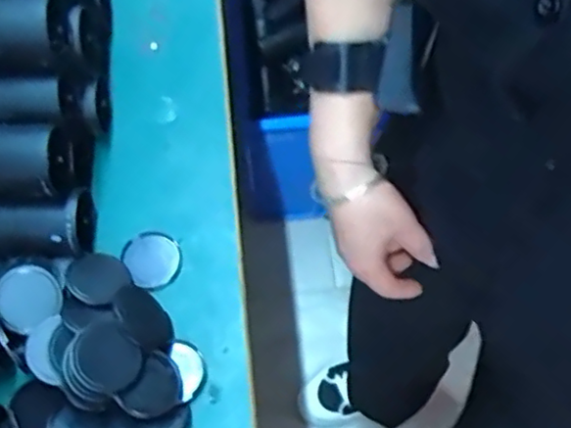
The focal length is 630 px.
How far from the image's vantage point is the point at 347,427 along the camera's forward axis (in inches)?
45.90

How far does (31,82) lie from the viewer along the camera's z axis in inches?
18.66

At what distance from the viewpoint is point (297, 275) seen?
130.1cm

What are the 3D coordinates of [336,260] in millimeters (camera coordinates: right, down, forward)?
(104, 97, 1324)

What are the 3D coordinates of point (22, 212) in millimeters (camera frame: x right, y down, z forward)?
(-207, -1, 481)

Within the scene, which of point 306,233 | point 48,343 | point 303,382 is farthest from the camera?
point 306,233

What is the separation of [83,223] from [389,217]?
0.246 metres

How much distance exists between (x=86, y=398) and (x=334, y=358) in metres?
0.825

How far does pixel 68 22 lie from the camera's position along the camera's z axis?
1.591 ft

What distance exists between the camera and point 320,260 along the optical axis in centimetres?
132.4

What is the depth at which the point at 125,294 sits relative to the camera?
48.0cm

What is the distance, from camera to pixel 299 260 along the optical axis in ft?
4.314

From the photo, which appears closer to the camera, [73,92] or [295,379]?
[73,92]

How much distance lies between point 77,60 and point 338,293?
0.893 metres

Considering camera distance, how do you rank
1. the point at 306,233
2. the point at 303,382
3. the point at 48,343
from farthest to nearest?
the point at 306,233 → the point at 303,382 → the point at 48,343

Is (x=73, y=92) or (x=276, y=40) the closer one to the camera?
(x=73, y=92)

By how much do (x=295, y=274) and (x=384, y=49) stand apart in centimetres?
90.2

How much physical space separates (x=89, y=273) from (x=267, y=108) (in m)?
0.791

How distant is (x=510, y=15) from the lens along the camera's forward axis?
0.707 feet

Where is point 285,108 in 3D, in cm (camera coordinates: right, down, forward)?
(-0.1, -21.0, 125.9)

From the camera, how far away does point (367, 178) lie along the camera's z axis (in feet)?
1.510

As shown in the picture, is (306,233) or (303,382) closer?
(303,382)

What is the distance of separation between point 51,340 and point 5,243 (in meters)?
0.104
